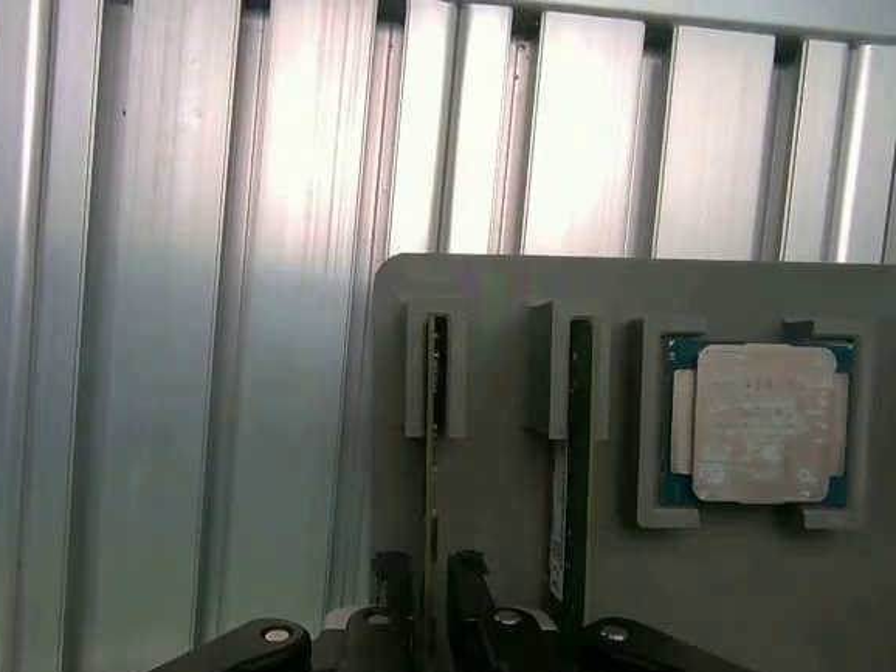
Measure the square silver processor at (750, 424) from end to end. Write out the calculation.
Actual size ≈ 4.8 cm
Edges: (673, 424), (845, 424)
Size in pixels = 845 − 673 = 172 px
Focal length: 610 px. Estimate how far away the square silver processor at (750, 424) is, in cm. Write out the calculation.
Distance = focal length × actual size ÷ size in pixels = 610 × 4.8 ÷ 172 = 17.0 cm
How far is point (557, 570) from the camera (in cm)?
16.7
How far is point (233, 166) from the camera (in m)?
0.180
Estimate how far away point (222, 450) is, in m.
0.182
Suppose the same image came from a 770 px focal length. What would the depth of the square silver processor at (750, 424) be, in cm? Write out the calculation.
Distance = focal length × actual size ÷ size in pixels = 770 × 4.8 ÷ 172 = 21.5 cm
